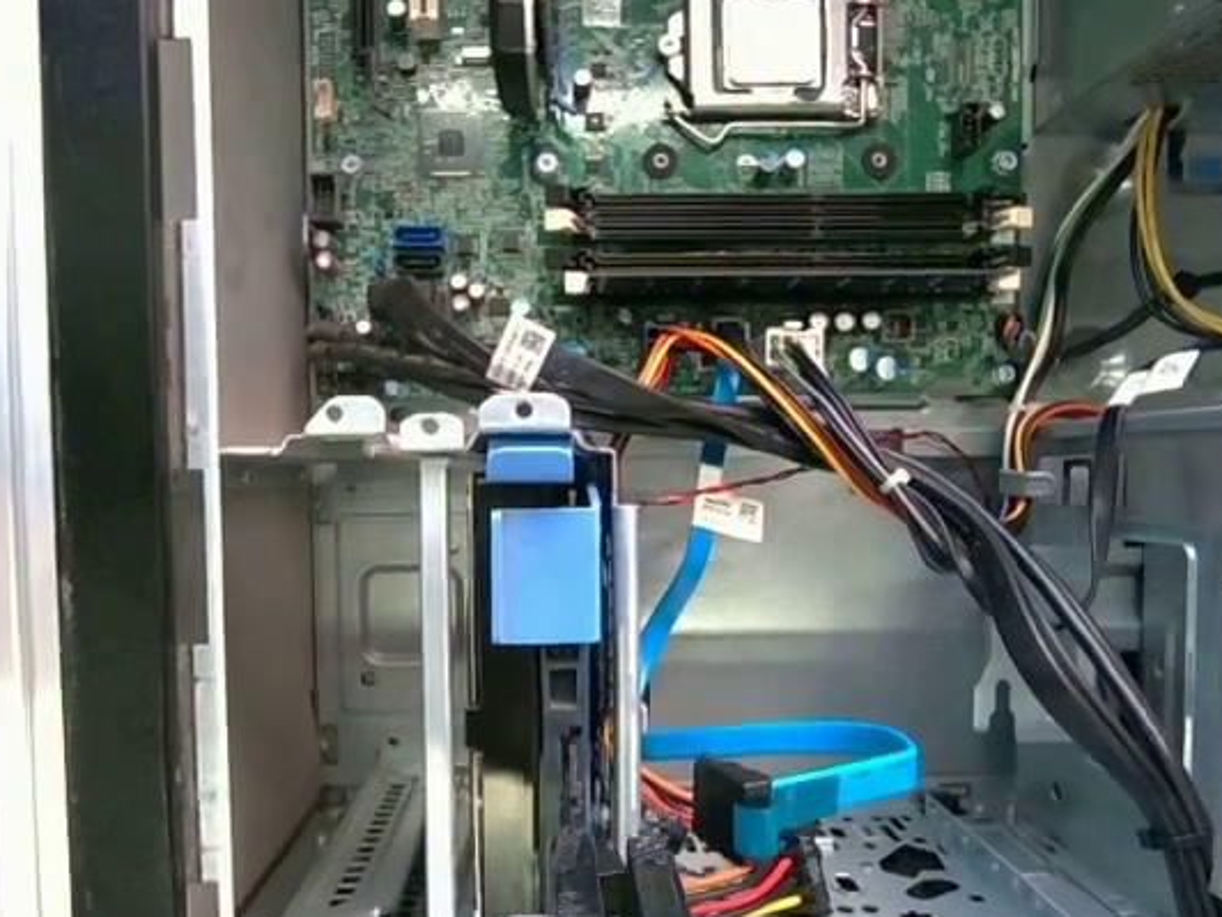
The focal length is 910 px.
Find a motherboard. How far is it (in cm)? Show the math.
Location: (612, 148)
Endpoints: (308, 178), (1021, 178)
Size in pixels = 1021 - 308 = 713 px
True size ~ 24.1 cm
Depth = focal length * true size / size in pixels = 910 * 24.1 / 713 = 30.8 cm
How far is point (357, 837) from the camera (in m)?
0.267
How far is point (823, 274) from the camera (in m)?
0.291
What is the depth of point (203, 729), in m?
0.166
